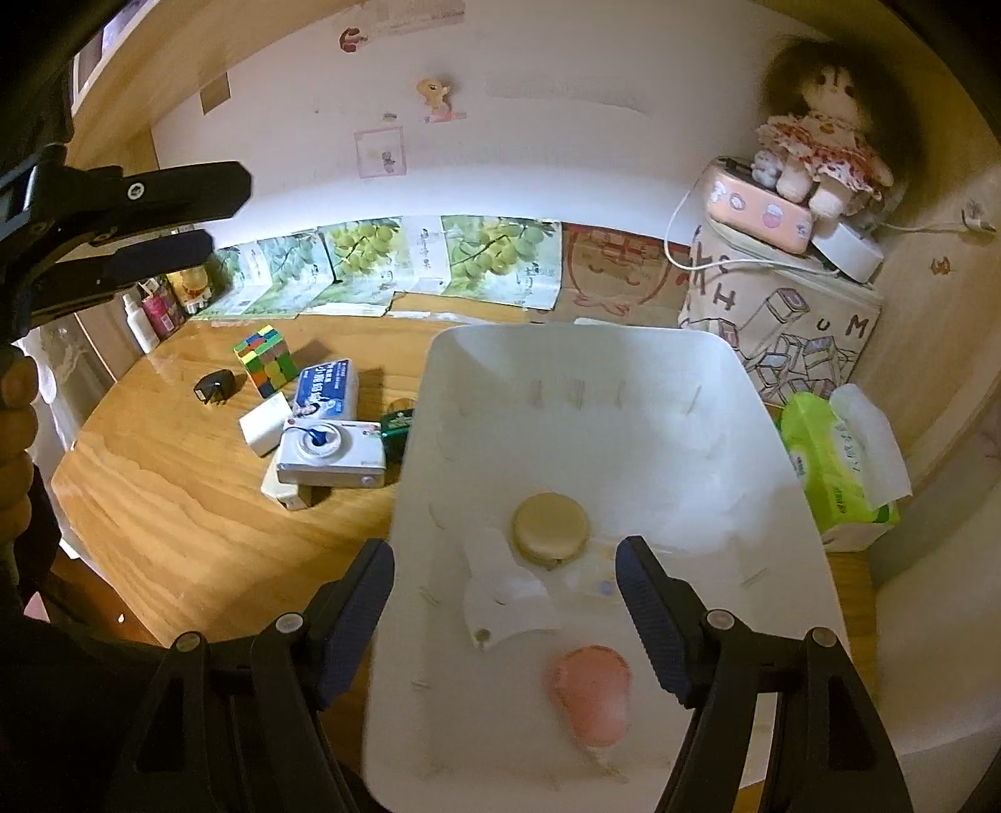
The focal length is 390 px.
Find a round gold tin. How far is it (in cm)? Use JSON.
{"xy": [550, 526], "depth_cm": 26.0}
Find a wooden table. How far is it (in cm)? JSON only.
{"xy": [188, 518], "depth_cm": 28.0}
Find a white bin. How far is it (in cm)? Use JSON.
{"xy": [625, 350], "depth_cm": 29.8}
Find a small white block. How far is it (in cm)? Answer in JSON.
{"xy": [266, 428], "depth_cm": 31.6}
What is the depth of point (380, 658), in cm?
14.7
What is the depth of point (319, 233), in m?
0.48
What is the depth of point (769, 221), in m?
0.24
